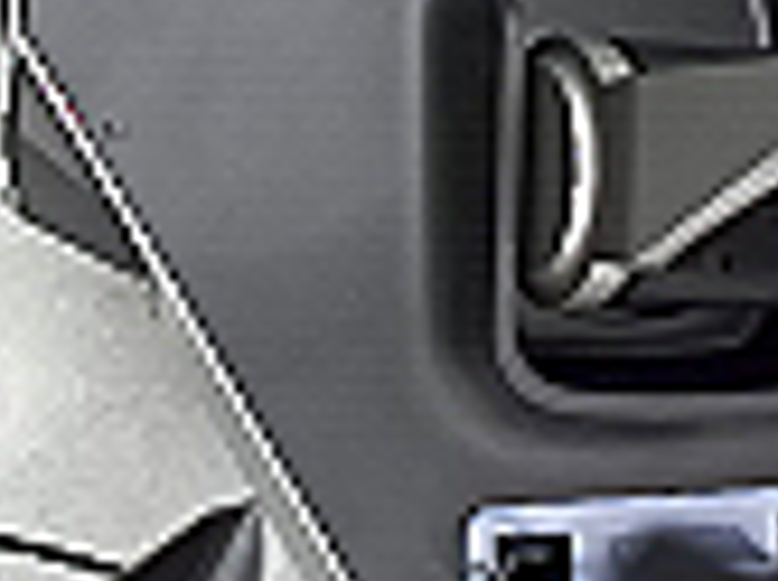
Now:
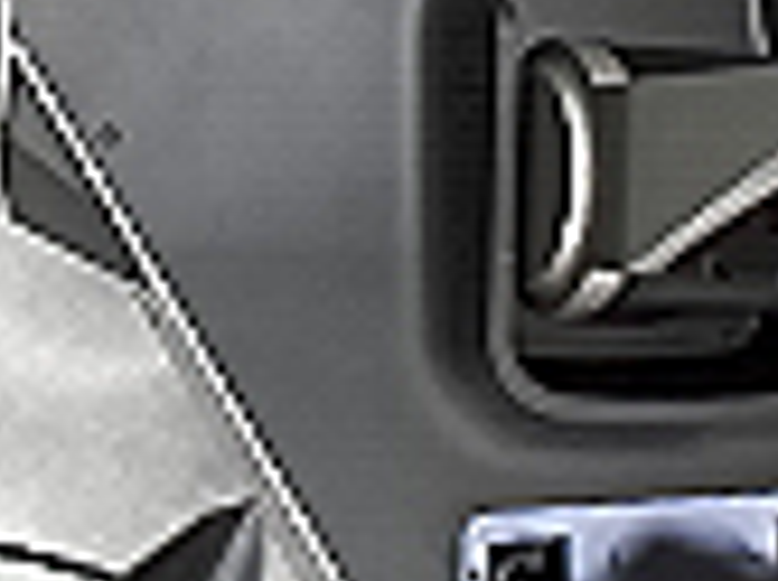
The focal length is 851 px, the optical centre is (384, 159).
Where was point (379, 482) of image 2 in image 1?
[384, 476]
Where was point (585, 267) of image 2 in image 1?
[590, 259]
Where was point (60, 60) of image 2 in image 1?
[68, 60]
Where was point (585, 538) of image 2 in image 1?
[588, 535]
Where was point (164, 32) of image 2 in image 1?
[168, 27]
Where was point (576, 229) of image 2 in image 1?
[582, 221]
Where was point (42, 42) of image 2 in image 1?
[49, 40]
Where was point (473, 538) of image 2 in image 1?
[478, 533]
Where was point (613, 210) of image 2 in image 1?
[620, 202]
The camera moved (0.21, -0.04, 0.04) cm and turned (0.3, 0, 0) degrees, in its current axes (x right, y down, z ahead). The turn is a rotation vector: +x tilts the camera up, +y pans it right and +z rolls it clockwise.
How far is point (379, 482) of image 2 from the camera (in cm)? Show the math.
In image 1: (384, 476)
Lens distortion: small
With the camera's turn undone = (384, 476) rotated by (-0.3, 0, 0) degrees = (384, 481)
Shift in x = 384 - 379 = 5 px, too small to triangulate
Depth: about 39.4 cm
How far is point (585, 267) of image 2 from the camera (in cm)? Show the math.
In image 1: (590, 259)
Lens distortion: small
With the camera's turn undone = (590, 259) rotated by (-0.3, 0, 0) degrees = (590, 264)
Shift in x = 590 - 585 = 5 px, too small to triangulate
Depth: about 35.4 cm
